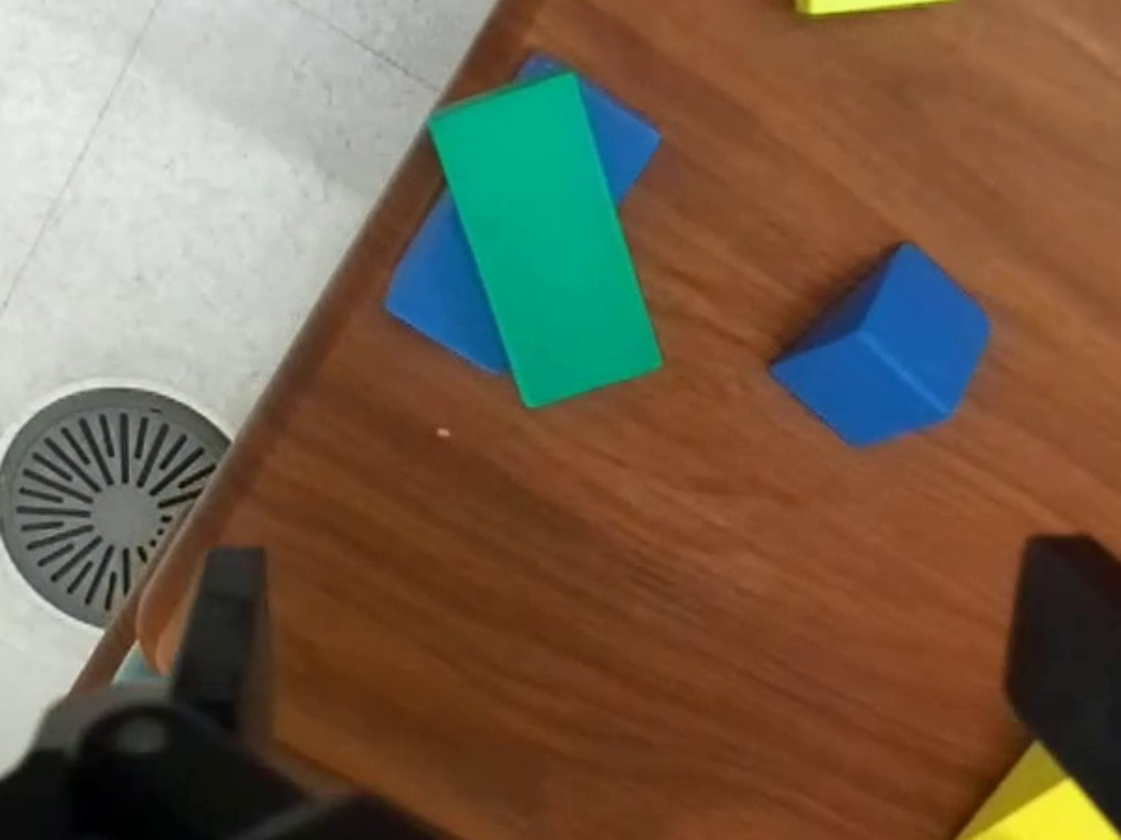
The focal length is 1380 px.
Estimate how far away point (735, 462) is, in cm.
31.8
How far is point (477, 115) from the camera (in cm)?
24.8
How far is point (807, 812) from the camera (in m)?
0.349
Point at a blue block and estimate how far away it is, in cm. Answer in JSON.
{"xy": [885, 364], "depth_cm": 28.6}
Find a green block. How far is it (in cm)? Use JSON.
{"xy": [518, 149], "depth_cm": 25.0}
